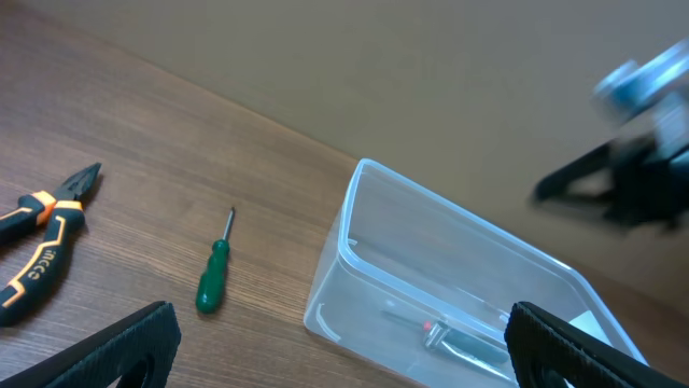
Which direction, right or left, do you sweep the pliers located at (44,208) to get it farther from the gripper, as the camera sees it?
Left
Reading the image line by line, starting at the top like a page of text, which of the screwdriver located at (211,285) or the pliers located at (44,208) comes later?
The screwdriver
If someone viewed this photo upside down, would the screwdriver located at (211,285) look lower than the pliers located at (44,208) to them?
No
What sign is the screwdriver located at (211,285)'s horizontal offset from centre if rightward counts as positive, negative or positive?
Negative
For someone facing the lens head-on, which arm, left or right, would have to reach across their body to touch the screwdriver located at (211,285)?
Left
Splitting the photo down the middle, which half would be safe to throw away if the pliers located at (44,208) is needed, right or left?
Right
